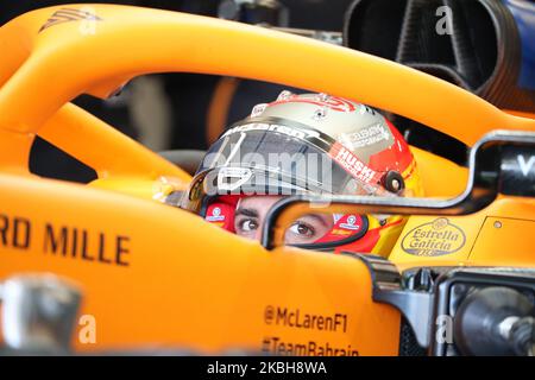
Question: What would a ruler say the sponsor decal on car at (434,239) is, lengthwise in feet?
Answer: 0.3 feet

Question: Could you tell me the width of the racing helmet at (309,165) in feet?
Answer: 0.9 feet

